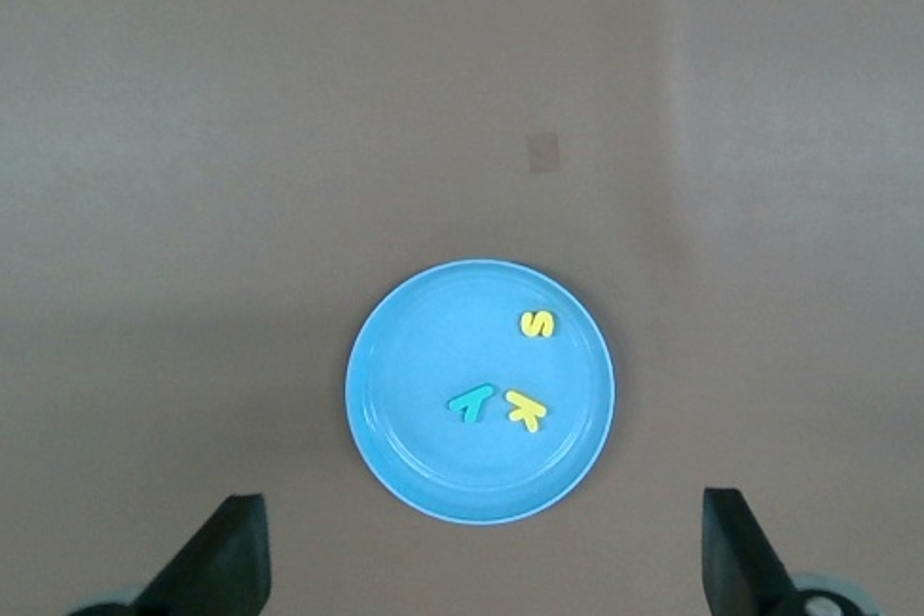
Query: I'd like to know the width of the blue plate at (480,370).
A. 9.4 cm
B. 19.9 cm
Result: B
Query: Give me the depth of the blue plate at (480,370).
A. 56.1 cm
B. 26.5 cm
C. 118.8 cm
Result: A
